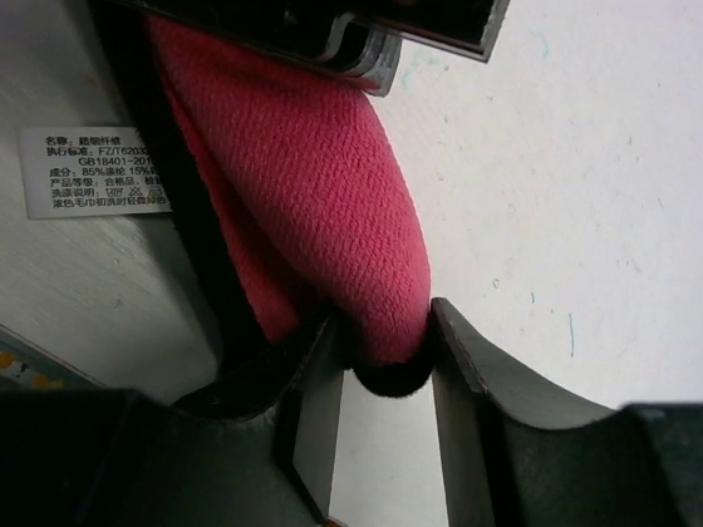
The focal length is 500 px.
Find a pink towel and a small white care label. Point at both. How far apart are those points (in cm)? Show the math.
Pink towel: at (289, 148), depth: about 11.8 cm
Small white care label: at (83, 171), depth: about 11.6 cm
Difference in the image plane: about 4.9 cm
Depth difference = 11.8 - 11.6 = 0.2 cm
Distance = sqrt(difference in the image plane^2 + depth difference^2) = sqrt(4.9^2 + 0.2^2) = 4.9 cm
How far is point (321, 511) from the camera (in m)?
0.11
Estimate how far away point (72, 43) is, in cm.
11.4
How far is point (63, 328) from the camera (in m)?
0.11
